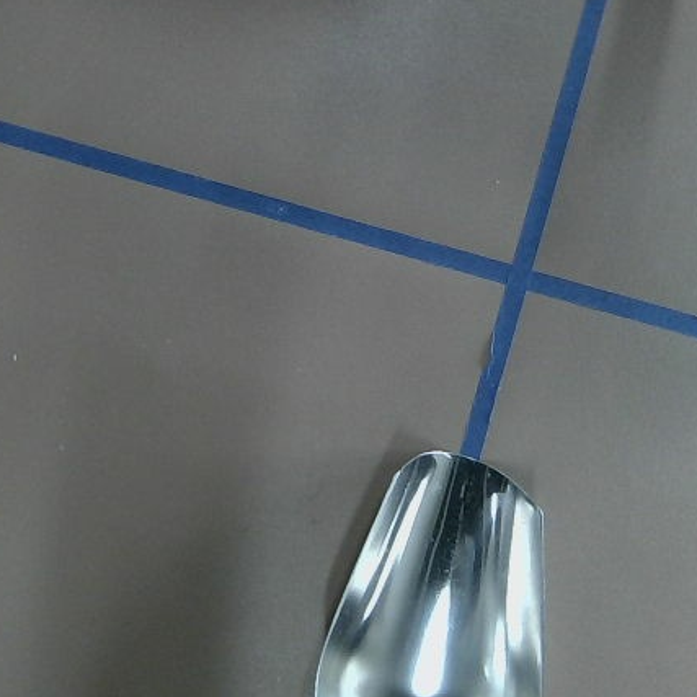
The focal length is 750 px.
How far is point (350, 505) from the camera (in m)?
0.354
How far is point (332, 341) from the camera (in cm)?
35.6
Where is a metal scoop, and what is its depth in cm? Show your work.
Pixel: (435, 637)
Edge pixels: (346, 589), (542, 589)
Size in the image = 542 - 346 = 196 px
Real size ≈ 8.9 cm
Depth = focal length * real size / size in the image = 750 * 8.9 / 196 = 34.1 cm
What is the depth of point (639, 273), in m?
0.360
